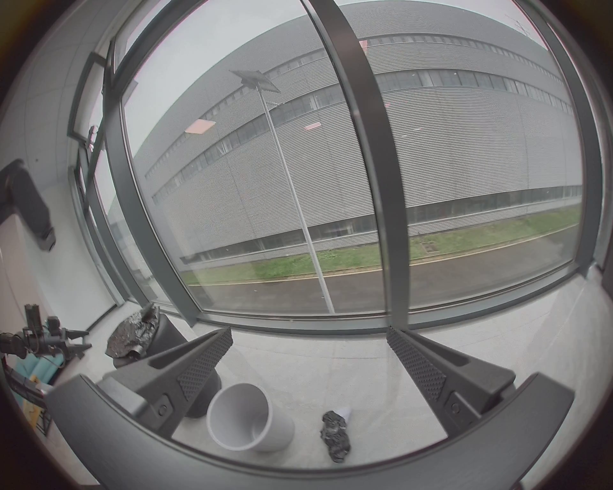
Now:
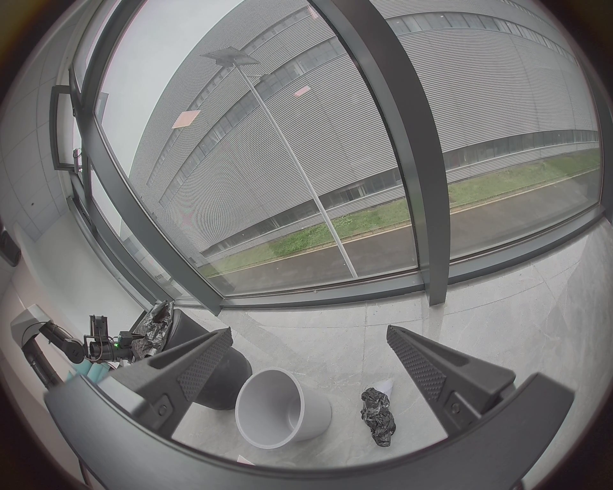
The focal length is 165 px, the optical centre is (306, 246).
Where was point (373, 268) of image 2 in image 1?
[348, 306]
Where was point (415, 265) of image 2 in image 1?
[383, 309]
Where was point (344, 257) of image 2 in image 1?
[323, 290]
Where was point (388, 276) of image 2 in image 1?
[359, 316]
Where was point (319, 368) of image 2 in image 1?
[285, 389]
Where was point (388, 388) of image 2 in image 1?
[346, 413]
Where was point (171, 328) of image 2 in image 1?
[157, 331]
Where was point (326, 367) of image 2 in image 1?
[292, 389]
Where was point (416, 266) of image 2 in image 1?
[384, 311]
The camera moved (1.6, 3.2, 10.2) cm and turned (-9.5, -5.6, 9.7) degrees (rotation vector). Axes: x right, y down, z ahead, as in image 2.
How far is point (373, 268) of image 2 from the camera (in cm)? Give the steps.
In image 1: (348, 306)
Lens distortion: small
With the camera's turn undone = (348, 306) rotated by (9.5, 5.6, -9.7) degrees = (371, 269)
Disparity in x = 371 − 373 = -2 px, too small to triangulate
Depth ≈ 68.2 cm
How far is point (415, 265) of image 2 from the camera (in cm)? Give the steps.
In image 1: (383, 309)
Lens distortion: too large to triangulate
Depth ≈ 61.4 cm
